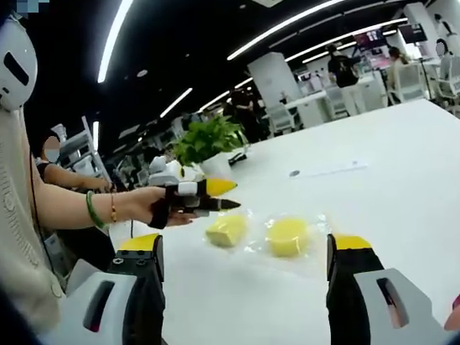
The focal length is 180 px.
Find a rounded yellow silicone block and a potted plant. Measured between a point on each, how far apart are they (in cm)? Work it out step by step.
Rounded yellow silicone block: at (288, 232), depth ≈ 29.0 cm
Potted plant: at (203, 145), depth ≈ 77.0 cm
Gap in the image plane ≈ 32.2 cm
Depth gap = 77.0 − 29.0 = 48.0 cm
Total distance = √(gap in the image plane² + depth gap²) = √(32.2² + 48.0²) = 57.8 cm
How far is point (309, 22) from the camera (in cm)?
366.6
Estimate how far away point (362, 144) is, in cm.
52.5
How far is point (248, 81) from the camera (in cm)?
547.1
